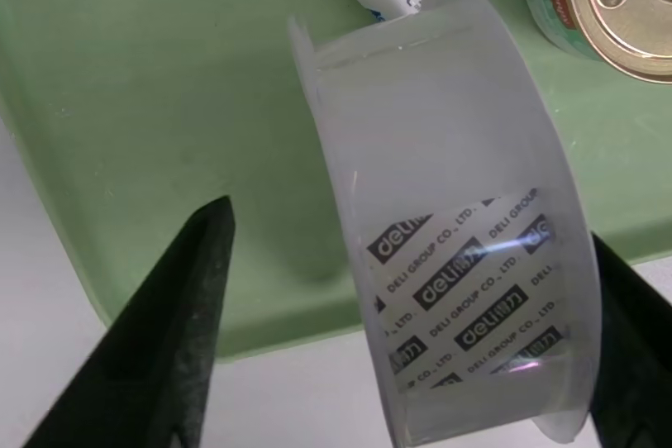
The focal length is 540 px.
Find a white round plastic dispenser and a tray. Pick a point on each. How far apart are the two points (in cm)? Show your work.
White round plastic dispenser: at (466, 234), depth ≈ 8.1 cm
Tray: at (121, 26), depth ≈ 15.4 cm
Offset across the image ≈ 10.2 cm
Depth offset = 15.4 − 8.1 = 7.3 cm
Total distance = √(offset across the image² + depth offset²) = √(10.2² + 7.3²) = 12.5 cm
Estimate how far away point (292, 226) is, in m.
0.182
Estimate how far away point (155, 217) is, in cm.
17.7
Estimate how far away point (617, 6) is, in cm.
12.9
